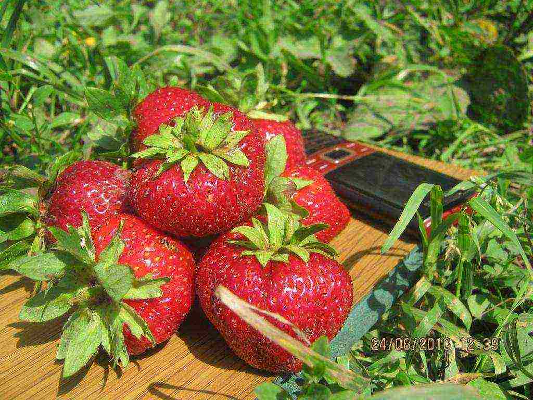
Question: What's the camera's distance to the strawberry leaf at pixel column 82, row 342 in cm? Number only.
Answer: 20.1

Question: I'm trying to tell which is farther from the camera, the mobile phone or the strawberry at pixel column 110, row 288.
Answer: mobile phone

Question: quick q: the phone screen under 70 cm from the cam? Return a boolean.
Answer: true

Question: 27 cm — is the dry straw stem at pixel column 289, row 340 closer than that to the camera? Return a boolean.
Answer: true

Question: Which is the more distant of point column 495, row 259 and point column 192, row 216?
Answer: point column 495, row 259

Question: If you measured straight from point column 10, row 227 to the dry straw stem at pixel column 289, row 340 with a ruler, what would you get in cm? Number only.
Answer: 11.0

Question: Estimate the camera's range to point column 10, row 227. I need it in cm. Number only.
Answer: 23.7

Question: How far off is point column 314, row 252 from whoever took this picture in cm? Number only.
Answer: 21.7

